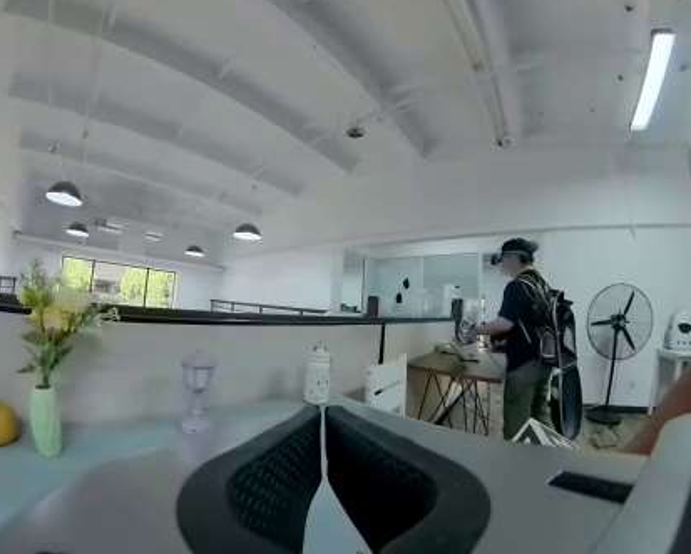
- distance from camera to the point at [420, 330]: 1.81m
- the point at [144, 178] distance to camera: 3.66m
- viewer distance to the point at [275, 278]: 5.08m
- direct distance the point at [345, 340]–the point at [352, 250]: 4.04m
